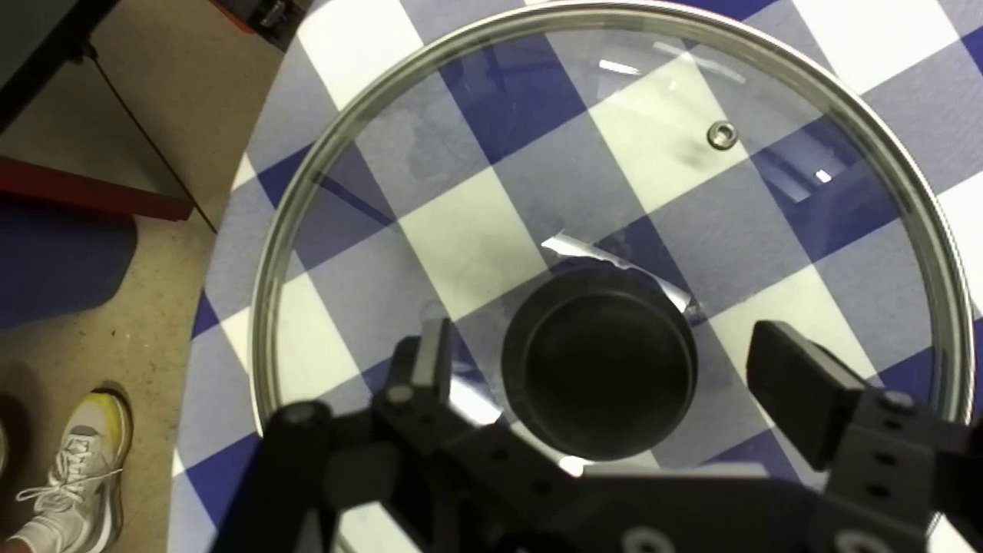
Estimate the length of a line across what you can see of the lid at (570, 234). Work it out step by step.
True size ≈ 23.8 cm
Endpoints: (274, 224), (953, 249)
Size in pixels = √((953 - 274)² + (249 - 224)²) = 679 px
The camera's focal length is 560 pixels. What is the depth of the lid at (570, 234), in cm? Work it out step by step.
Depth = focal length · true size / size in pixels = 560 · 23.8 / 679 = 19.6 cm
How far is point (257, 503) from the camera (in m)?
0.086
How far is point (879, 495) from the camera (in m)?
0.084
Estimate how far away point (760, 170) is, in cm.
19.9
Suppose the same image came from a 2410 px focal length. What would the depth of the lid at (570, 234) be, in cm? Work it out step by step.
Depth = focal length · true size / size in pixels = 2410 · 23.8 / 679 = 84.5 cm
